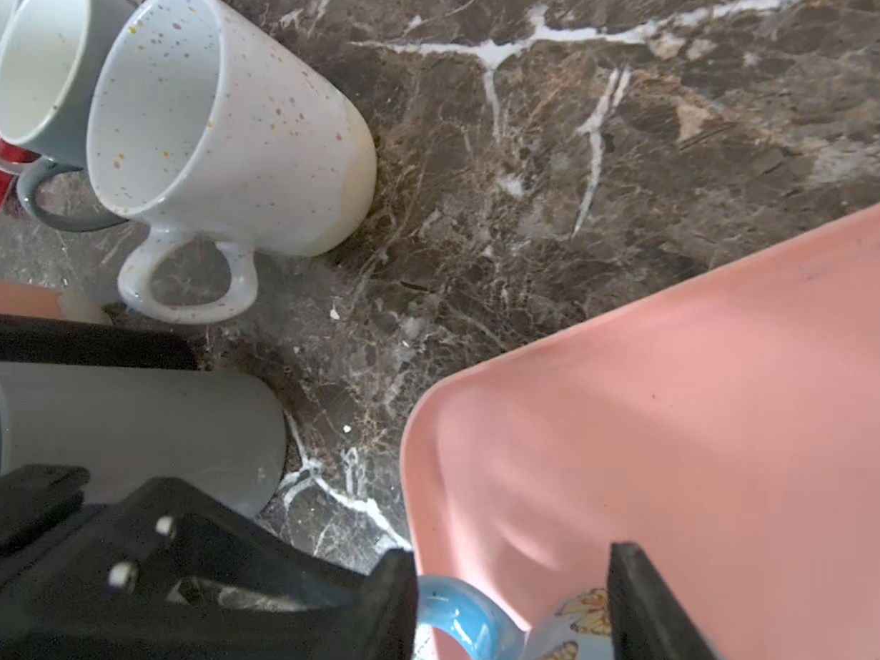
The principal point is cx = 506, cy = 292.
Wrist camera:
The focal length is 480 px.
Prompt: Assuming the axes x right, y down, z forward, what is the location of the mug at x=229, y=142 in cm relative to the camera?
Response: (-10.3, -5.3, 17.5)

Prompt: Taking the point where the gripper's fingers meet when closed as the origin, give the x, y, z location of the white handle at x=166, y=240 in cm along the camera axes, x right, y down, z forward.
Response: (-13.9, -7.2, 10.0)

